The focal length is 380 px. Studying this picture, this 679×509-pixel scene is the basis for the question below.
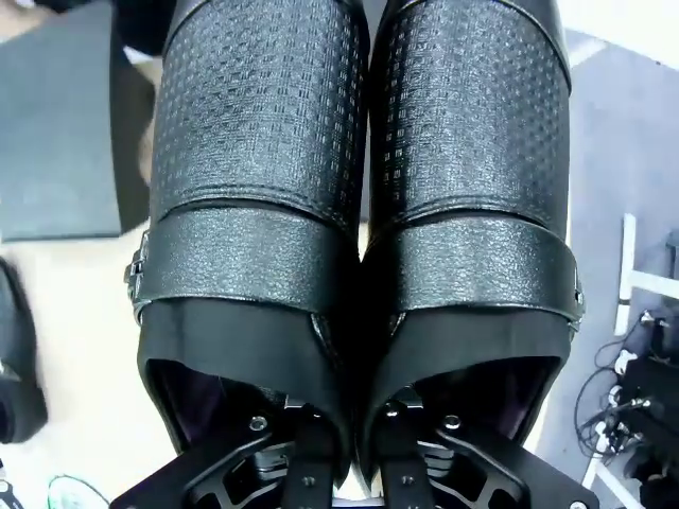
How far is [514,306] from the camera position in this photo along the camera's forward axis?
0.288 feet

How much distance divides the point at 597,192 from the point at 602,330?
22.12 inches

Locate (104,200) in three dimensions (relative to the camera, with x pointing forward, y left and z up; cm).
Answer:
(33.5, 23.9, 6.2)

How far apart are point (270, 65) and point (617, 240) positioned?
1634 mm

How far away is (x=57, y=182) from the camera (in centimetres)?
32.7

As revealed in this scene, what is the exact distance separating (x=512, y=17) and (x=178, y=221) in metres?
0.120

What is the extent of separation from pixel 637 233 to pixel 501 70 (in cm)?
166.7

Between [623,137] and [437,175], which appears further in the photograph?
[623,137]

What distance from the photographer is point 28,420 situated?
384 millimetres

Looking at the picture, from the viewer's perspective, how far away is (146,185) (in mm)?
403

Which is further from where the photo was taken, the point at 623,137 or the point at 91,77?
the point at 623,137

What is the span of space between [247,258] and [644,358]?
5.717 ft

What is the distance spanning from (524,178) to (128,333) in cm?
46.2

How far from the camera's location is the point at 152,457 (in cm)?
43.6

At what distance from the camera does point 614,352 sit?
4.340ft

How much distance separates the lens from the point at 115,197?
1.097 ft

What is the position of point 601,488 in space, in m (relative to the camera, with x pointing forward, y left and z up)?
(1.311, -1.259, -1.093)

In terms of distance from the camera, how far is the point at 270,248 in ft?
0.306

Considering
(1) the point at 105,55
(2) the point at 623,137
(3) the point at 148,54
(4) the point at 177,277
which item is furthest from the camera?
(2) the point at 623,137

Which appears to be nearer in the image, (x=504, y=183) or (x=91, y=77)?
(x=504, y=183)

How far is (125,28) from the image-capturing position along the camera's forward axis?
0.977 ft

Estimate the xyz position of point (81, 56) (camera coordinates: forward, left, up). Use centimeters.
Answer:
(28.3, 26.1, 20.7)

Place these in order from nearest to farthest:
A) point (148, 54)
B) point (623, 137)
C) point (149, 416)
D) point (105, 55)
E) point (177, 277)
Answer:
point (177, 277) < point (105, 55) < point (148, 54) < point (149, 416) < point (623, 137)
